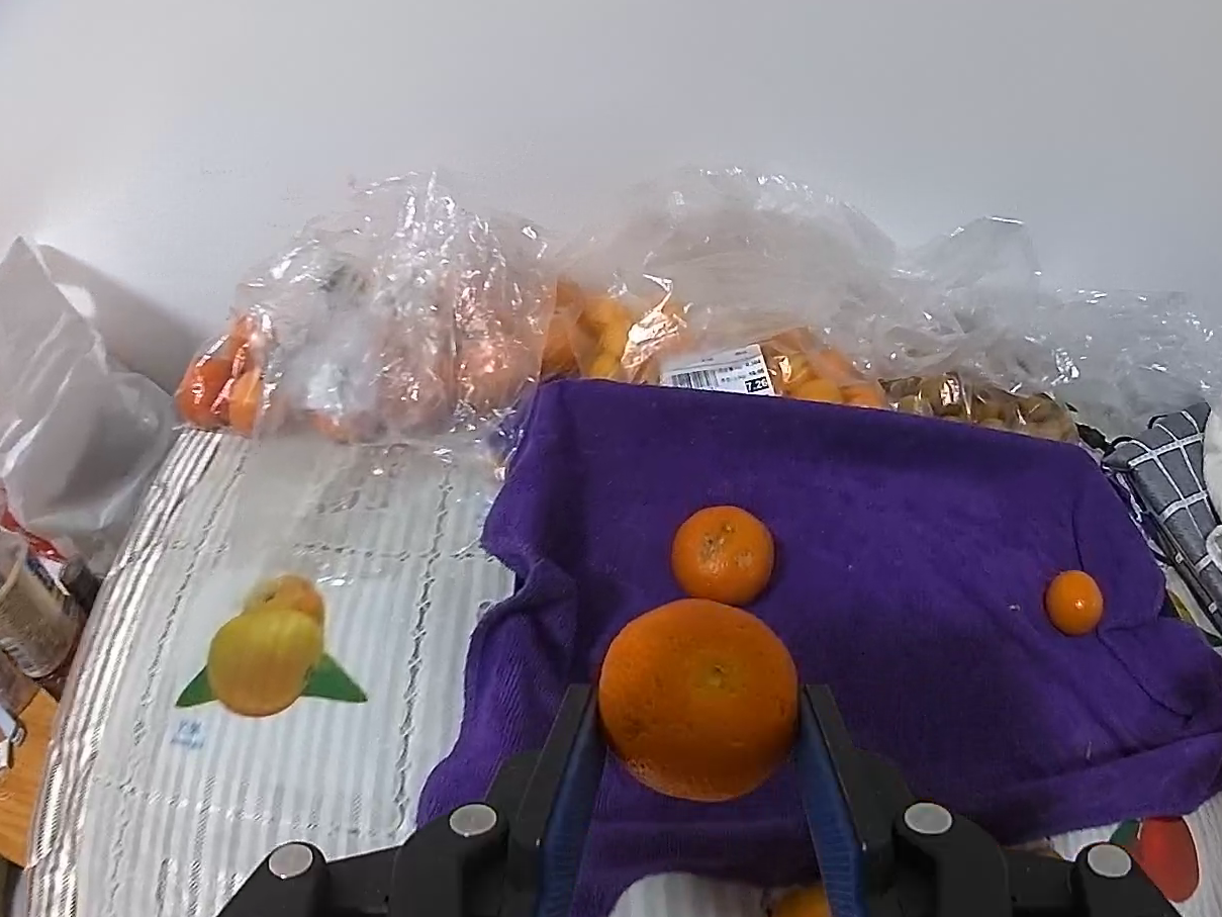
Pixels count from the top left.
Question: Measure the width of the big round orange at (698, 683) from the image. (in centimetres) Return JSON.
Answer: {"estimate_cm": 3.7}

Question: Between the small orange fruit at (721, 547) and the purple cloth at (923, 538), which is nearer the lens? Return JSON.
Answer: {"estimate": "small orange fruit"}

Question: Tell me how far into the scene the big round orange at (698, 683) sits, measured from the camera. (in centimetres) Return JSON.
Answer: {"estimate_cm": 10.8}

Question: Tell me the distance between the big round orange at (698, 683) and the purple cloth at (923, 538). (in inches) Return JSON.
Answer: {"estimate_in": 9.0}

